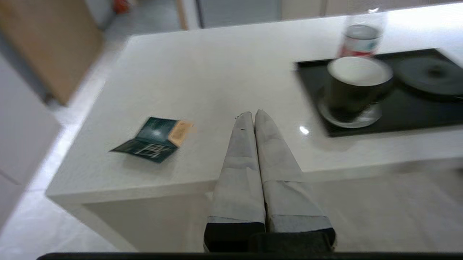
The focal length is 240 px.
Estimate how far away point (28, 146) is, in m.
1.482
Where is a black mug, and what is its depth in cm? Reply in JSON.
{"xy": [357, 87], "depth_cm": 37.0}
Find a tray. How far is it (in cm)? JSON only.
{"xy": [412, 112], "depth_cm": 46.0}
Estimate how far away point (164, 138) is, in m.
0.456
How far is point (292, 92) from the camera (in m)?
0.530
